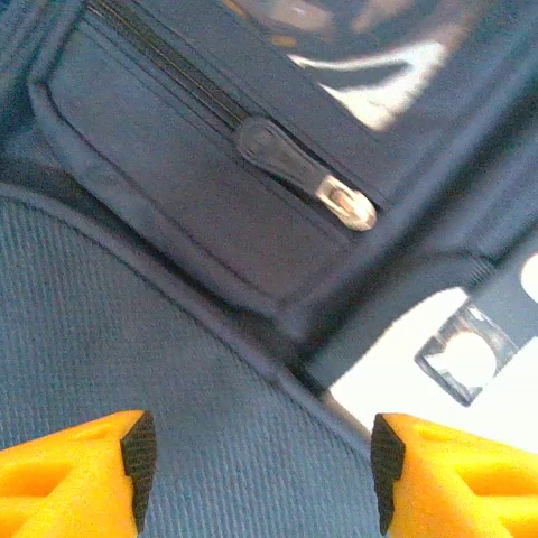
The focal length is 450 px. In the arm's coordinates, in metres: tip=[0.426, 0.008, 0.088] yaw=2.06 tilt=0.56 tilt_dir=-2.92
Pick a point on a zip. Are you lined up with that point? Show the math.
Zip: pixel (262, 142)
Where the gripper would land: (243, 399)
Gap right in the image ≈ 0.005 m
Gap up in the image ≈ 0.073 m
Image right, in the arm's axes = (cos(yaw), sin(yaw)) = (cos(2.06), sin(2.06)) = (-0.470, 0.883)
Image up, in the arm's axes = (-sin(yaw), cos(yaw)) = (-0.883, -0.470)
Move = gap right × image right + gap up × image up = 0.005 × (-0.470, 0.883) + 0.073 × (-0.883, -0.470) = (-0.067, -0.030) m
Goal = tip + move = (0.426, 0.008) + (-0.067, -0.030) = (0.359, -0.022) m
Distance to move = √((-0.067)² + (-0.030)²) = 0.073 m
Lined up (within 0.02 m)? 0.073 ≥ 0.02, so no
